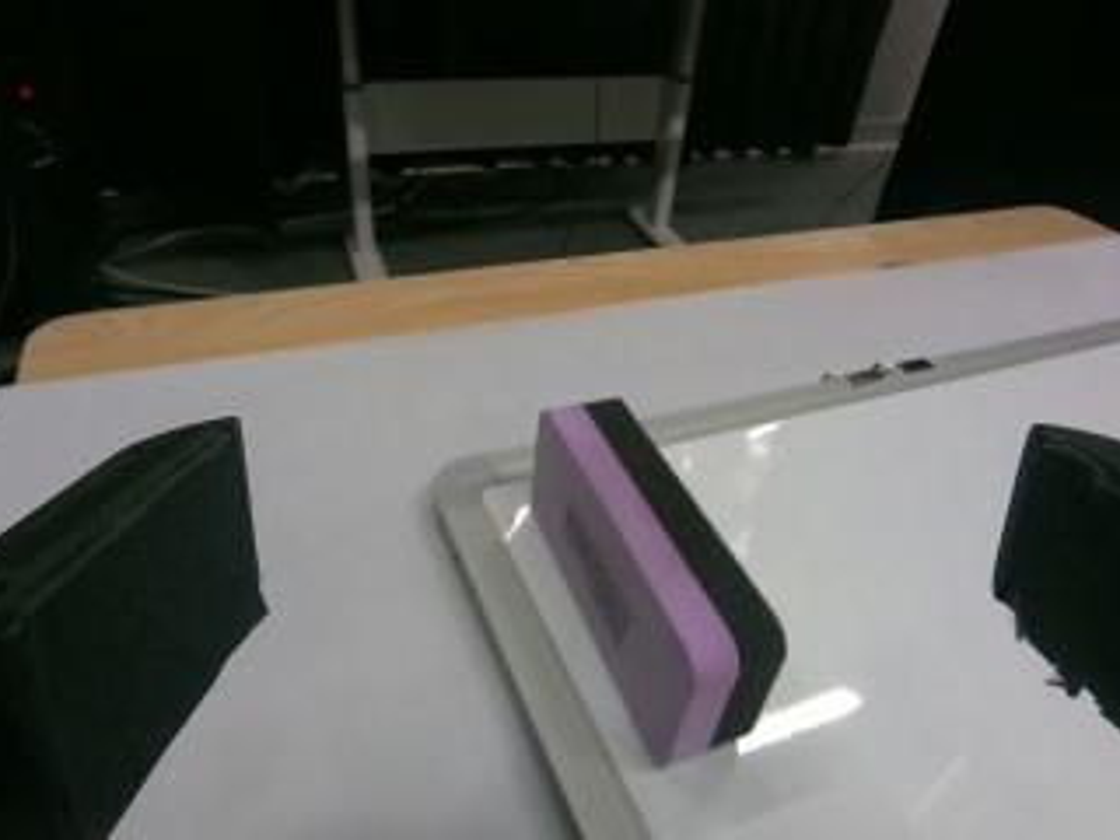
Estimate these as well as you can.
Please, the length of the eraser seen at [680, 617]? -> 4.2 inches
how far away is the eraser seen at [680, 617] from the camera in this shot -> 7.4 inches
